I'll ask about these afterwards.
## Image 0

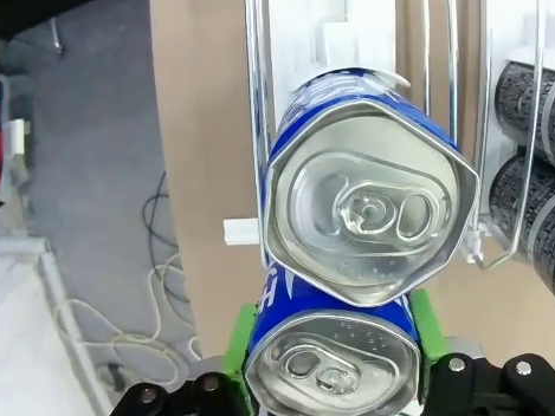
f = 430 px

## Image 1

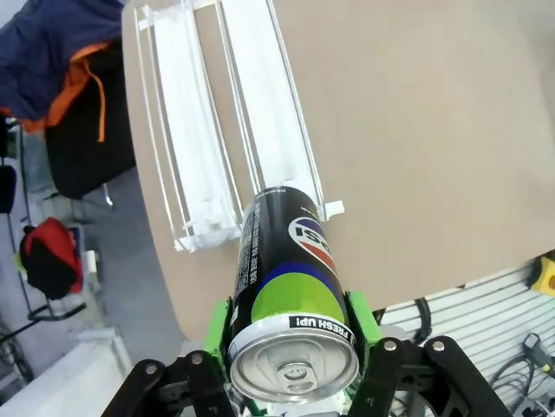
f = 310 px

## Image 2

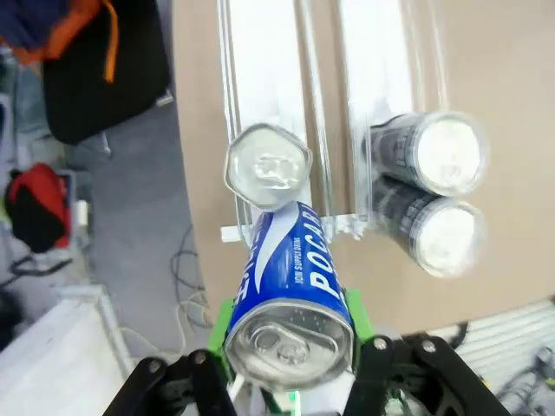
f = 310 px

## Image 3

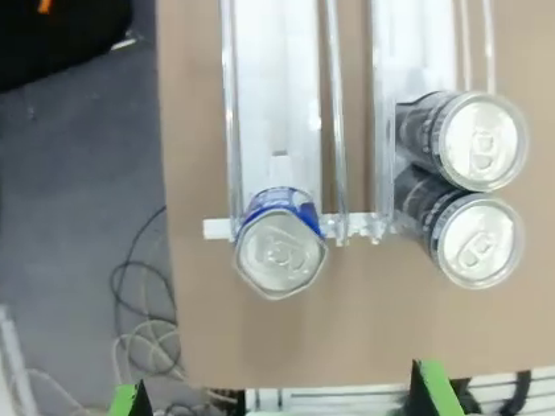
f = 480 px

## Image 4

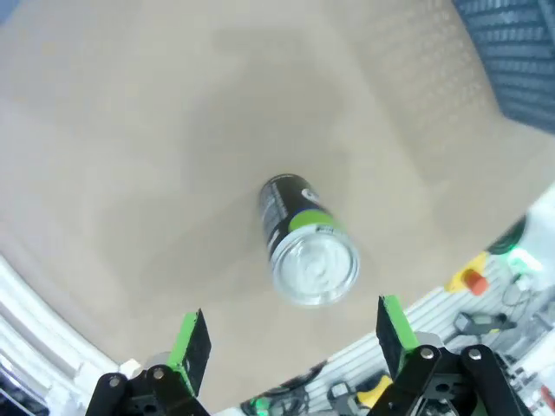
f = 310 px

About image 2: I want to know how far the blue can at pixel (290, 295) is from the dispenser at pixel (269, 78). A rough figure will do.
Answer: Roughly 255 mm
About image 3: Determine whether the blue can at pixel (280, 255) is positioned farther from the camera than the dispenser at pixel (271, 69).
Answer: No
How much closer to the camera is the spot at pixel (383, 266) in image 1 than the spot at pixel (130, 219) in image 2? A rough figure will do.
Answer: 847 mm
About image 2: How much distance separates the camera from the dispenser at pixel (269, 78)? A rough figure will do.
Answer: Roughly 302 mm
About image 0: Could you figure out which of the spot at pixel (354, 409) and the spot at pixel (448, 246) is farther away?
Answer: The spot at pixel (354, 409)
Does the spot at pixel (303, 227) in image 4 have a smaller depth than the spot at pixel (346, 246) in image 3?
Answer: Yes
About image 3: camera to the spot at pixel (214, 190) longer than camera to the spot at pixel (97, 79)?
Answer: No
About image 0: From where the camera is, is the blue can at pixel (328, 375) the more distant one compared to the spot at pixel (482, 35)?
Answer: No
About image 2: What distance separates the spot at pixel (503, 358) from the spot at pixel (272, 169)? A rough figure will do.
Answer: Roughly 751 mm
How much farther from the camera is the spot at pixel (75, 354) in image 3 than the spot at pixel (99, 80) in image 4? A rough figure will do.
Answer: 1194 mm
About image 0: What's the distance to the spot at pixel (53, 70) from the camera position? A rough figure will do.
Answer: Roughly 1138 mm
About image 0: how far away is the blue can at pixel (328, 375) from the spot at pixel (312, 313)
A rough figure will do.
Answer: Roughly 21 mm
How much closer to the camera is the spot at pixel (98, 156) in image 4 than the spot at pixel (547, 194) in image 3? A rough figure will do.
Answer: 132 mm
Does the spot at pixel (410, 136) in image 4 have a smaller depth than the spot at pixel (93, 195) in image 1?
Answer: Yes
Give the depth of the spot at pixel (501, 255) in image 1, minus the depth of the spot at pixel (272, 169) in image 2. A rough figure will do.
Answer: 260 mm
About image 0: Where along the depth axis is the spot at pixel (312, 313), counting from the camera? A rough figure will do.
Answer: Roughly 109 mm
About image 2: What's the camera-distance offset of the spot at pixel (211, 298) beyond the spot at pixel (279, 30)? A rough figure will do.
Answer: Roughly 85 mm
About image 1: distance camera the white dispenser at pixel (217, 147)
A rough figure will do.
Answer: Roughly 431 mm
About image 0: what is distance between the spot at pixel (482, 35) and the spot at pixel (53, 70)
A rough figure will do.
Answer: Roughly 1266 mm
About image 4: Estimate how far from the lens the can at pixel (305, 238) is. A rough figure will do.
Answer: Roughly 188 mm
